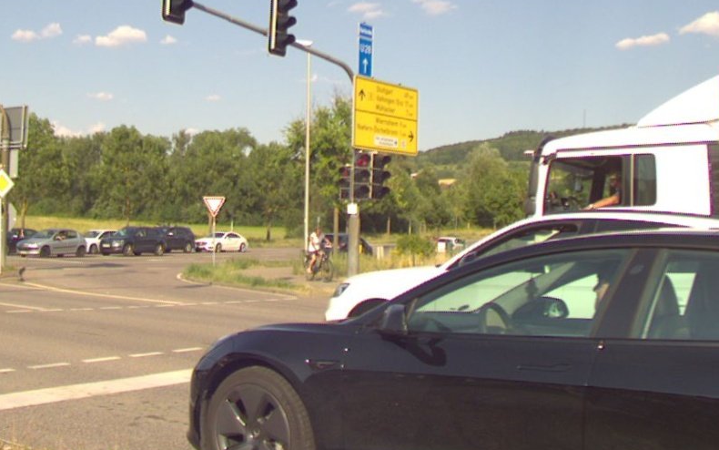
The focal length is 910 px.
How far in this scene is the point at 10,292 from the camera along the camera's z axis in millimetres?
20212

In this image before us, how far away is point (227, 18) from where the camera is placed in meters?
18.2

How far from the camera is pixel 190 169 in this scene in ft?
253

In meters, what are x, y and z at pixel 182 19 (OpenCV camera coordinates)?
(-3.32, -3.76, 16.68)

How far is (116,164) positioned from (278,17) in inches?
2040

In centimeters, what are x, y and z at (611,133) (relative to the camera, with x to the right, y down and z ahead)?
(285, -104, 1115)

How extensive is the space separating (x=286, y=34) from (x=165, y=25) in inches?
141

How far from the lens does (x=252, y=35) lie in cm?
1891

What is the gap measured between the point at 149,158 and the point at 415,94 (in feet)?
155

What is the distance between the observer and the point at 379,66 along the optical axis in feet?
73.2

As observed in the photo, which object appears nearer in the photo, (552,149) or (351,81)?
(552,149)

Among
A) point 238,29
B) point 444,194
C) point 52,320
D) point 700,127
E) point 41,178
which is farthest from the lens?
point 444,194

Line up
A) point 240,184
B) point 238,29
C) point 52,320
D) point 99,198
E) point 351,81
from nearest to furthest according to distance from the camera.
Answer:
point 52,320
point 238,29
point 351,81
point 99,198
point 240,184

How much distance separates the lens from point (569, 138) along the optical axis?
37.7 feet

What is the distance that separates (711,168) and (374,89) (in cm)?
1274

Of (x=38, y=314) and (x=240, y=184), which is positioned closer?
(x=38, y=314)

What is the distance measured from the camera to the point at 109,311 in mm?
16411

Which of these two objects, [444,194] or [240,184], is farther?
[240,184]

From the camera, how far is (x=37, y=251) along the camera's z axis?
4149 centimetres

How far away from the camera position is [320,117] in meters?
48.9

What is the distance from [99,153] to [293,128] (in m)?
25.6

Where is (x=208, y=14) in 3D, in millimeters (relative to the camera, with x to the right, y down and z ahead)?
(-2974, -4047, 17602)

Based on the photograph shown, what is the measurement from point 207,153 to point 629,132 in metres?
69.3
